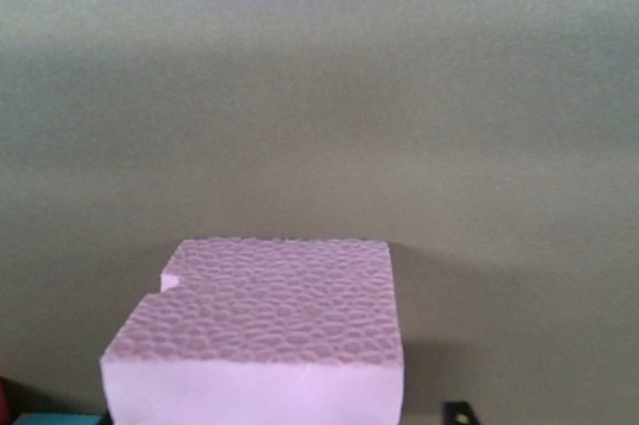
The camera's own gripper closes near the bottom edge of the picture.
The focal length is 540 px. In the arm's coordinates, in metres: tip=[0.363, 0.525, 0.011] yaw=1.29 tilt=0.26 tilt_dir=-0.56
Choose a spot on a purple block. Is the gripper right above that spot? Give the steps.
Purple block: at (257, 356)
Going straight down, the gripper lands at: (298, 383)
Offset right in the picture ≈ 0.000 m
Offset up in the picture ≈ 0.052 m
Picture right, in the arm's axes = (cos(yaw), sin(yaw)) = (cos(1.29), sin(1.29)) = (0.277, 0.961)
Picture up, in the arm's axes = (-sin(yaw), cos(yaw)) = (-0.961, 0.277)
Move = offset right * picture right + offset up * picture up = 0.000 * (0.277, 0.961) + 0.052 * (-0.961, 0.277) = (-0.050, 0.014) m
Target = tip + move = (0.363, 0.525) + (-0.050, 0.014) = (0.313, 0.539) m
Length of the move = sqrt((-0.050)^2 + 0.014^2) = 0.052 m
Lined up (within 0.02 m)? 0.052 >= 0.02, so no
